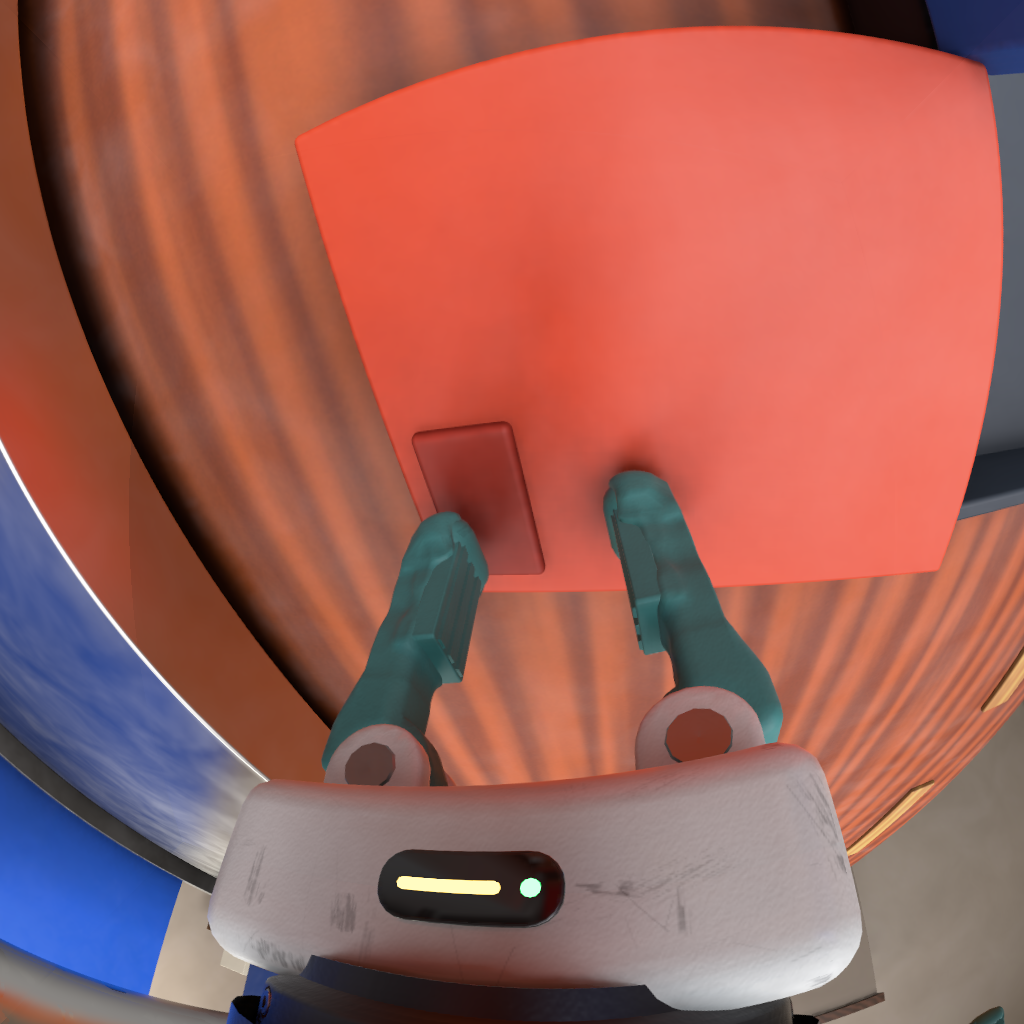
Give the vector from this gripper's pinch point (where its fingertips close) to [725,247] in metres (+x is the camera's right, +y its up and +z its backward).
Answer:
(0.034, 0.057, 0.042)

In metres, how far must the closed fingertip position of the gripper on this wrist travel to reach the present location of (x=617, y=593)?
0.080

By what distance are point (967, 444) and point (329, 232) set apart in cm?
16.6

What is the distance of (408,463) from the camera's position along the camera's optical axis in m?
0.129

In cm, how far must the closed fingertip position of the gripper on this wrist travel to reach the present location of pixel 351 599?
11.5

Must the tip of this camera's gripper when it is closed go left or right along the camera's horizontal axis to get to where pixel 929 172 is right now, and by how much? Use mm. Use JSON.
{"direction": "right", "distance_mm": 77}

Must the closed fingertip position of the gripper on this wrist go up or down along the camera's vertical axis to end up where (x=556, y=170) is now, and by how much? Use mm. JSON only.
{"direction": "up", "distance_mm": 72}

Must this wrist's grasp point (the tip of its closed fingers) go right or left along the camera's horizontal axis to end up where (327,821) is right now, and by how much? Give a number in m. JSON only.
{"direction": "left", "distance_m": 0.029}

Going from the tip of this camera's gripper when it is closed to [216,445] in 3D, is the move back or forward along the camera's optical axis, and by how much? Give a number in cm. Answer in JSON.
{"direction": "forward", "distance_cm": 3.8}

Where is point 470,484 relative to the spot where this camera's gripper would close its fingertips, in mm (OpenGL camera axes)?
(-18, 12, -2)

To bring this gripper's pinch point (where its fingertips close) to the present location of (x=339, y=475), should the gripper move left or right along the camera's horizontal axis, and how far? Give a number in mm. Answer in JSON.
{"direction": "left", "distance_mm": 69}

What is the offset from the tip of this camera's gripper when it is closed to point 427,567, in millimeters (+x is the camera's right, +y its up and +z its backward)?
(-27, -8, 13)

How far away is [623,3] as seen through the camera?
2.99 inches

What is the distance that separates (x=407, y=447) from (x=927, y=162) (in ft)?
0.471

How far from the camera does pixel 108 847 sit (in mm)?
364

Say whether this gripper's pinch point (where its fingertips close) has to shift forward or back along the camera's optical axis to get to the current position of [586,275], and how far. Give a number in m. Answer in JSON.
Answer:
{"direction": "back", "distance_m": 0.032}

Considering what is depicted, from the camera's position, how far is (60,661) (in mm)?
145

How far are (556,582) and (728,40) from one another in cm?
14.3

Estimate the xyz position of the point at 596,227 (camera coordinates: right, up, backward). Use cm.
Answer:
(1.7, 5.6, -8.4)

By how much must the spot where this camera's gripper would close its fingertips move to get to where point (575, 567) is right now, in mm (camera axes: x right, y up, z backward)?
(10, -11, -15)
